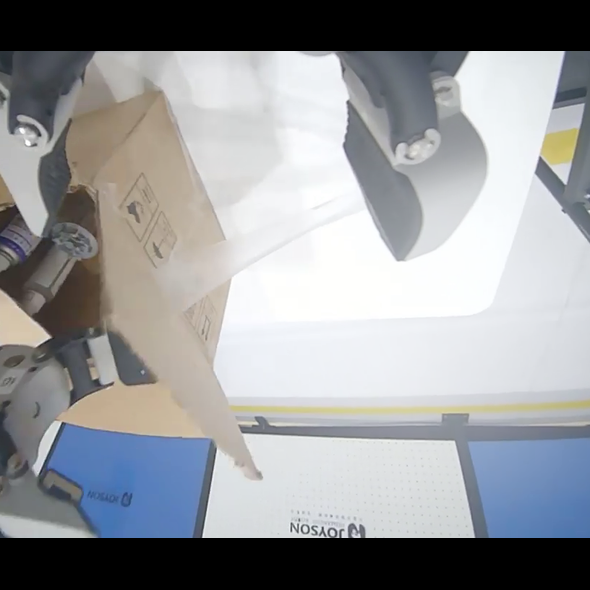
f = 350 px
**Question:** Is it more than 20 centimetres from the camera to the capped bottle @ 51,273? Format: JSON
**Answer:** {"estimate": true}

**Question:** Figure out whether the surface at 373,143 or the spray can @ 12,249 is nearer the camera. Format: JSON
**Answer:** {"estimate": "surface at 373,143"}

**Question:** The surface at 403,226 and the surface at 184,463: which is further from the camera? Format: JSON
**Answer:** {"estimate": "surface at 184,463"}

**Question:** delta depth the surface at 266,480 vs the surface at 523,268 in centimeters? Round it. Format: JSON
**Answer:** {"estimate_cm": 95}

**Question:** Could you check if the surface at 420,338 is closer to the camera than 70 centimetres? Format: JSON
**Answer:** {"estimate": false}

